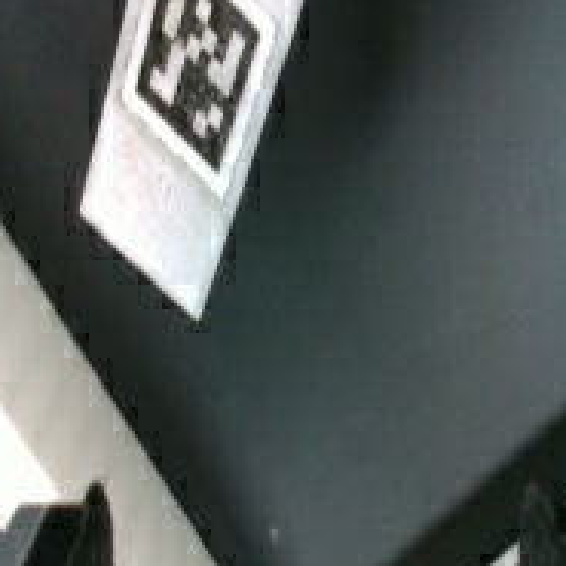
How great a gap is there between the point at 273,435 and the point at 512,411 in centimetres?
7.2

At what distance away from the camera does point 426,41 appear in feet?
0.391

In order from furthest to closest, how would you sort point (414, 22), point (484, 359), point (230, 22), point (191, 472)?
1. point (191, 472)
2. point (484, 359)
3. point (414, 22)
4. point (230, 22)

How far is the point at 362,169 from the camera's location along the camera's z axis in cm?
12.9

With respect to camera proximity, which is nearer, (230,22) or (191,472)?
(230,22)

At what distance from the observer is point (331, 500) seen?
0.159 m

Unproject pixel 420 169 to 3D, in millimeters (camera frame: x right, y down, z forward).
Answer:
(37, -17, 128)

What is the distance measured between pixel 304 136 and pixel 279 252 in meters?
0.021

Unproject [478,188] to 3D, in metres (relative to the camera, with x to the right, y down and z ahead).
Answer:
(0.052, -0.014, 0.128)

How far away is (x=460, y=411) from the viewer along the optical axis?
14.5 centimetres

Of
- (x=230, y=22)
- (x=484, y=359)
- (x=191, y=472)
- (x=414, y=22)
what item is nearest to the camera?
(x=230, y=22)

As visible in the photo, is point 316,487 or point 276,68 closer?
point 276,68

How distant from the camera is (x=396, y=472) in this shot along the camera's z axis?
6.05 inches

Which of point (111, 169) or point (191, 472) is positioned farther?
point (191, 472)

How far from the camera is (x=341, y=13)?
120mm

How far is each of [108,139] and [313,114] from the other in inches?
2.02

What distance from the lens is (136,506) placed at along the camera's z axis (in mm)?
152

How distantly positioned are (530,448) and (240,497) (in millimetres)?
92

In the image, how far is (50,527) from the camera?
0.247 ft

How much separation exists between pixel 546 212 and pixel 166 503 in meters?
0.124

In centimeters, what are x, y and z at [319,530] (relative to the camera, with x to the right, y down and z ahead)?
(1.2, 4.7, 16.3)

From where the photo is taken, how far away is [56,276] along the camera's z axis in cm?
14.8
